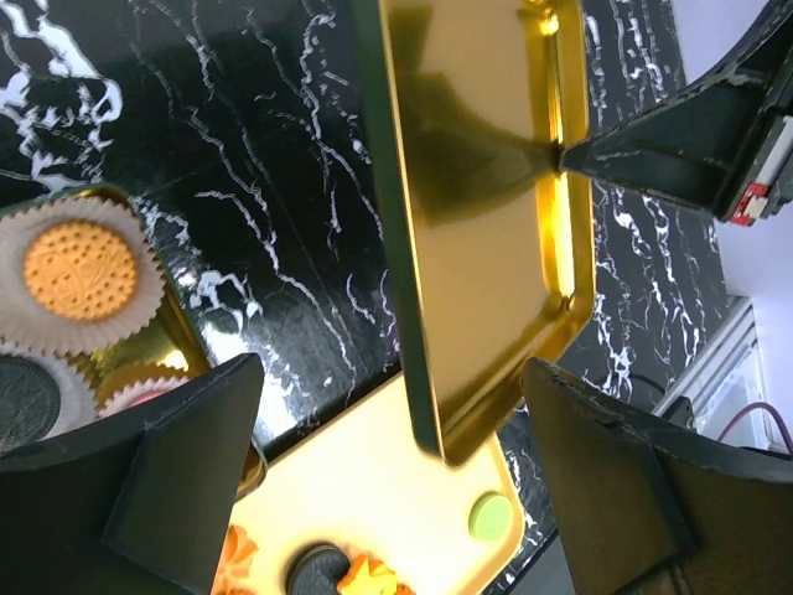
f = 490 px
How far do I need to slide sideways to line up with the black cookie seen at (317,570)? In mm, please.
53 mm left.
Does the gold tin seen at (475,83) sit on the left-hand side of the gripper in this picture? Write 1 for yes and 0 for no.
0
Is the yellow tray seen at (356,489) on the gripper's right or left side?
It's left for the yellow tray seen at (356,489).
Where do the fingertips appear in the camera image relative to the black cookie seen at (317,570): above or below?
In the camera image, the fingertips are above the black cookie seen at (317,570).
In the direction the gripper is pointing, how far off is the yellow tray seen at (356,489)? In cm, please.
4.2 cm from the fingertips.
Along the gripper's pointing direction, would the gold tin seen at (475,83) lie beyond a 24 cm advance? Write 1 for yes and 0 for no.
0
